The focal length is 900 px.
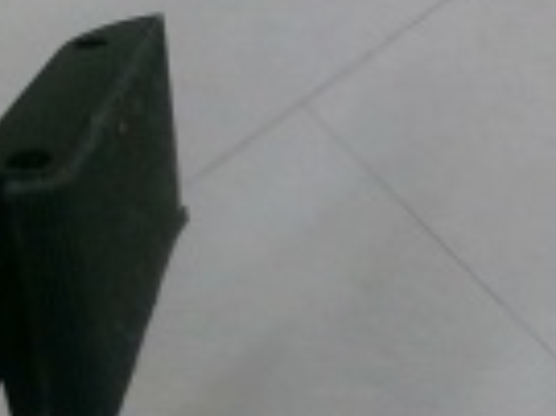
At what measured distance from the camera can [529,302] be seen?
15.5 cm

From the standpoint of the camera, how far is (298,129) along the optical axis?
17.1cm

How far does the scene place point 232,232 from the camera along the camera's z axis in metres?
0.161

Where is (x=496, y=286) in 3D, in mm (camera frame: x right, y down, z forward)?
(39, 14, 157)

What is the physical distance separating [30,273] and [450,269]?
0.310ft

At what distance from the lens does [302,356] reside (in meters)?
0.151

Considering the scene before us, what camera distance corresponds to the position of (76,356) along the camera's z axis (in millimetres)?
83

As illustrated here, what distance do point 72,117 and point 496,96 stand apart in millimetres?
110

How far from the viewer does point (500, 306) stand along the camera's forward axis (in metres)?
0.155

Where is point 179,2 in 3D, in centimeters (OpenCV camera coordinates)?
(-2.0, -4.2, 18.4)

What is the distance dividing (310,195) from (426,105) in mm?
30

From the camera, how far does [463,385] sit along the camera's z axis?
149 mm

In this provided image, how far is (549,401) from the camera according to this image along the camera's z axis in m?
0.147

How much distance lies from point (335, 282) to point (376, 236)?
12mm

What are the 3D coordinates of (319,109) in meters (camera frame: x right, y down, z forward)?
(0.008, -0.019, 0.173)

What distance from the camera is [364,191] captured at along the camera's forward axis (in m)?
0.165
